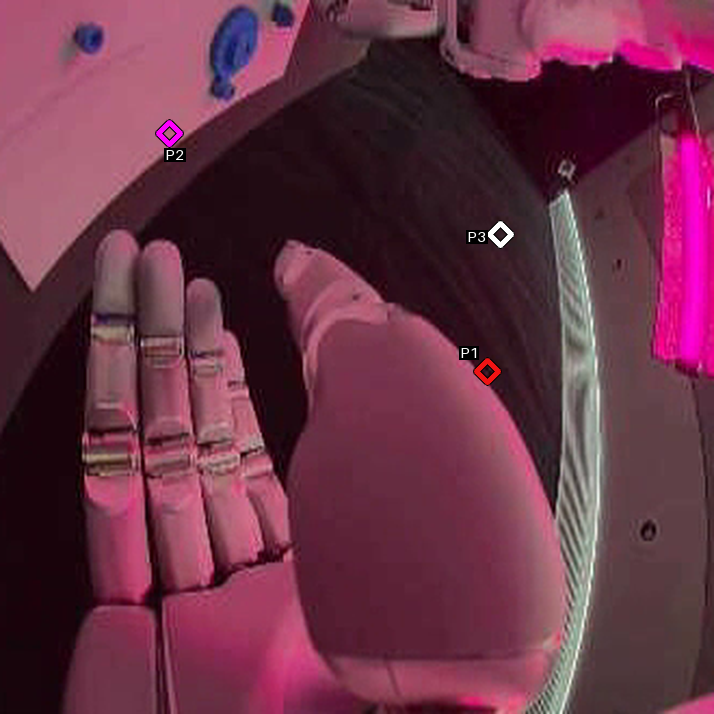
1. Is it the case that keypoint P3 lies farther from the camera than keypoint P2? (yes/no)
Yes
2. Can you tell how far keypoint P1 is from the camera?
Around 101.7 centimeters
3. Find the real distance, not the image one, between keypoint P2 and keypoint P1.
Around 105.2 centimeters
